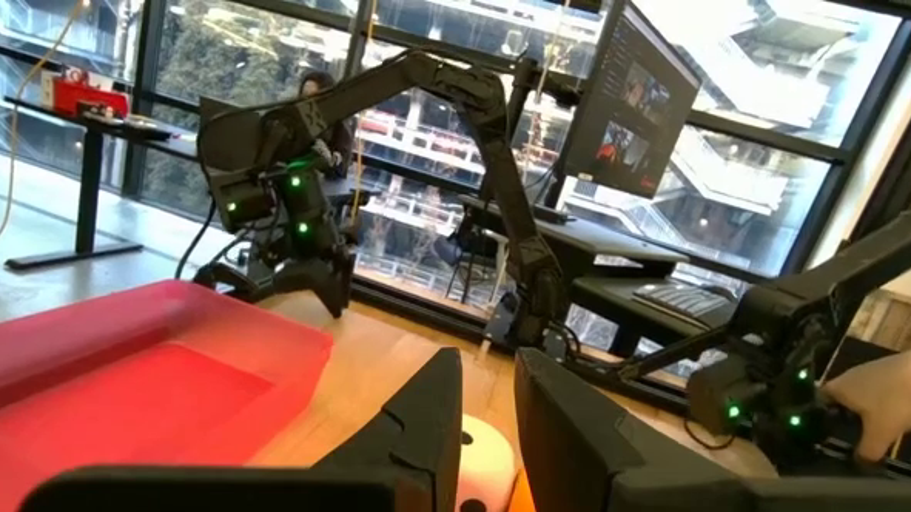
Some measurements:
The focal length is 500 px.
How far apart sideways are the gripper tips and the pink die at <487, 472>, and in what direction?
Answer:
Roughly 23 mm right for the pink die at <487, 472>.
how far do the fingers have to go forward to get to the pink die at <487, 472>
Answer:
164 mm from the fingertips.
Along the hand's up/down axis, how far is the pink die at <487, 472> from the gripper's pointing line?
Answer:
Nudge it 169 mm down.
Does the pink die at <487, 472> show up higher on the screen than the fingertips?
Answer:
No.
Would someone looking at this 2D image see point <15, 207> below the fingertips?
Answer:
No.
